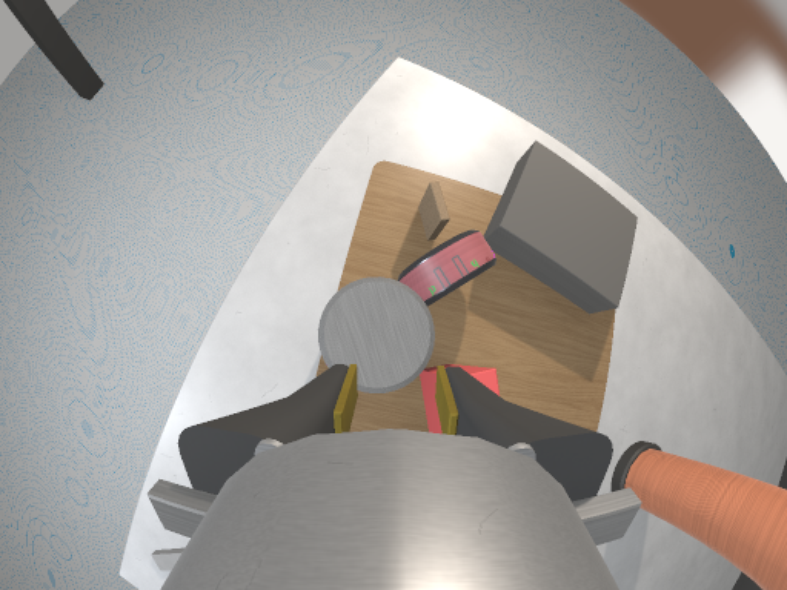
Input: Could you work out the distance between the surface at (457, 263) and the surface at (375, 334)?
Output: ~9cm
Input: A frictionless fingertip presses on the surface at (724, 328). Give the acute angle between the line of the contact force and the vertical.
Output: ~0 deg
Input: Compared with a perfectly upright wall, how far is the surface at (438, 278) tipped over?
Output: ~57 deg
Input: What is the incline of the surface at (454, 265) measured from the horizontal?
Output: ~11 deg
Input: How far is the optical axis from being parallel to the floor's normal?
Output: ~12 deg
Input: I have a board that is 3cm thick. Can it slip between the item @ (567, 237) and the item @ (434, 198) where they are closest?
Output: yes
